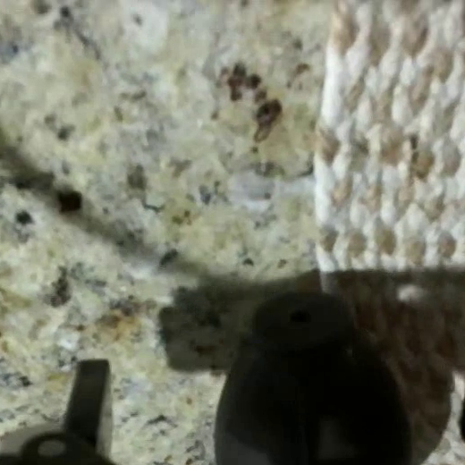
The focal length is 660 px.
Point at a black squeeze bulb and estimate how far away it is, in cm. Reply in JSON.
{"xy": [309, 447], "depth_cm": 15.3}
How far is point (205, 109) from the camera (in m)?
0.154
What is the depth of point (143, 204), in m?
0.165
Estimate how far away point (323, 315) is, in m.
0.161
